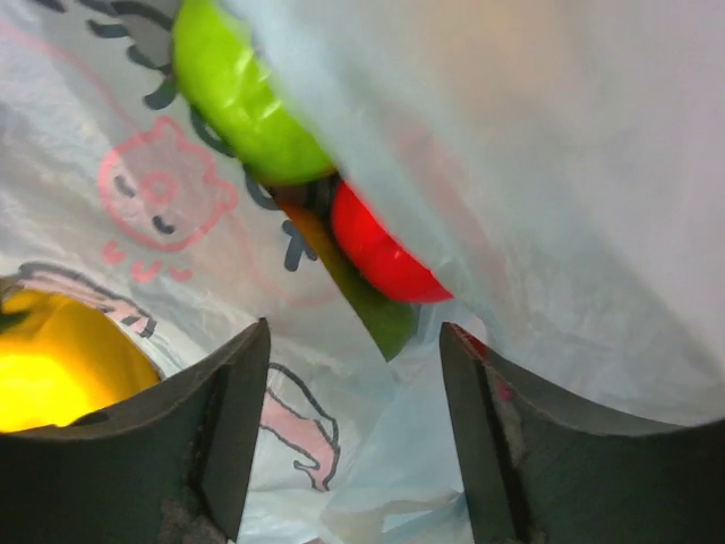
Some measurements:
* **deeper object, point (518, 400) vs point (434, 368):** point (434, 368)
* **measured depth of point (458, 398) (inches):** 5
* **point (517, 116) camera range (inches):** 8
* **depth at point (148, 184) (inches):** 6
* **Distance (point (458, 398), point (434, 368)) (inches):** 6
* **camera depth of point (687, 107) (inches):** 8
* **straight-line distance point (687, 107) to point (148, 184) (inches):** 10
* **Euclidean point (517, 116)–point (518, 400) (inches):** 6
